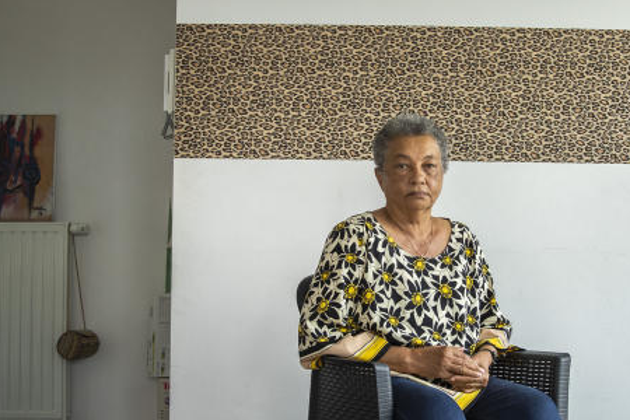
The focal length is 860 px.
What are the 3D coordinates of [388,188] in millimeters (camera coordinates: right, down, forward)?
(198, -58, 2299)

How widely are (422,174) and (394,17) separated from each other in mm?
984

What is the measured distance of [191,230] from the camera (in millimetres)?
3038

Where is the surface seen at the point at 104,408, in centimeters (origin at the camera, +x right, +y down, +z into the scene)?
(-102, 98, 439)

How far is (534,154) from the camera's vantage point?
2.92 metres

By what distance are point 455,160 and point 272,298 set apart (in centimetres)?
79

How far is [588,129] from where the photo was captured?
291 centimetres

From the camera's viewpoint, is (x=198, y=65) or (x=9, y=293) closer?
(x=198, y=65)

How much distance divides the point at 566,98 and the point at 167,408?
7.99ft

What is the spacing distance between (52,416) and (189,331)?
1.67 metres

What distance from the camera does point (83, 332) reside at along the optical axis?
4.33 meters

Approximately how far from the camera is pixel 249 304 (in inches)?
118

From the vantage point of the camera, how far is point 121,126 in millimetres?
4519

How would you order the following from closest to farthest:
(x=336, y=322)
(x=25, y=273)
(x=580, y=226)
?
(x=336, y=322) → (x=580, y=226) → (x=25, y=273)

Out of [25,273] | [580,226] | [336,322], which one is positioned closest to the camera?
[336,322]

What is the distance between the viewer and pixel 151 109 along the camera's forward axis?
4514 millimetres

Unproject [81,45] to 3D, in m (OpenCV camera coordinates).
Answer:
(-1.16, -0.83, 4.59)

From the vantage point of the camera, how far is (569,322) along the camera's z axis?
2.87 meters

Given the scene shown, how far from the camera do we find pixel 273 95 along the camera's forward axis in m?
3.04

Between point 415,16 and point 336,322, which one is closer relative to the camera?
point 336,322

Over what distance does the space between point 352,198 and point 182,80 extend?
2.34 feet

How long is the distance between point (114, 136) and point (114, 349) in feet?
3.48

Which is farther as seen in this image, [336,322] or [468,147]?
[468,147]
